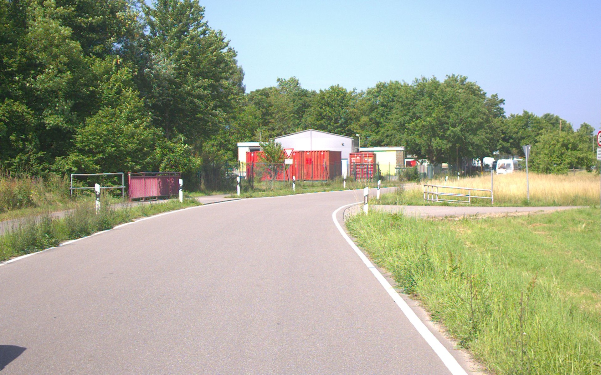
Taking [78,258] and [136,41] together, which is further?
[136,41]

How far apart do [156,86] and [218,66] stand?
15.6 ft

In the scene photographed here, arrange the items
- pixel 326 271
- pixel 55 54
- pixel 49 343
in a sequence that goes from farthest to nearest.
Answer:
1. pixel 55 54
2. pixel 326 271
3. pixel 49 343

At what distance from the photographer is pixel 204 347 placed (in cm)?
903

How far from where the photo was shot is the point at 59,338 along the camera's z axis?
31.1 ft

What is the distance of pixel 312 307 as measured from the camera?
457 inches

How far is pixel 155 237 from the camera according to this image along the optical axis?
23.2 m

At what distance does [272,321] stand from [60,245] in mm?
11189

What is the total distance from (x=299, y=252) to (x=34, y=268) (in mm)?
5125

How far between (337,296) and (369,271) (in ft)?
10.2

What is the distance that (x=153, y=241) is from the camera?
22067 mm

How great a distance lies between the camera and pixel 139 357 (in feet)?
28.0

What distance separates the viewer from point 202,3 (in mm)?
63665

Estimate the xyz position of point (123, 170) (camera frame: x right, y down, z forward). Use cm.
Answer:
(-779, -60, 4779)

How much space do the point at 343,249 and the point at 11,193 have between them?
668 inches

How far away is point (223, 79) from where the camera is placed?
6303 centimetres

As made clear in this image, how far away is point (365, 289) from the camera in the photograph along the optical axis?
13.5m

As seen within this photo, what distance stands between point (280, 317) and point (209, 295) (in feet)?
6.60

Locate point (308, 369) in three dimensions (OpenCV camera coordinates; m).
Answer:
(0.07, 1.38, 8.01)

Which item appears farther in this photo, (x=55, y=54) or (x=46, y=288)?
(x=55, y=54)

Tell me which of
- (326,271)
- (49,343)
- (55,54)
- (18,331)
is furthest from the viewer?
(55,54)

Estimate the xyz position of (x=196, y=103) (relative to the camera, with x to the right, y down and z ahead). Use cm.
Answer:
(-580, -453, 6113)

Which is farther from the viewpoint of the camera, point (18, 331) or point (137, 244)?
point (137, 244)
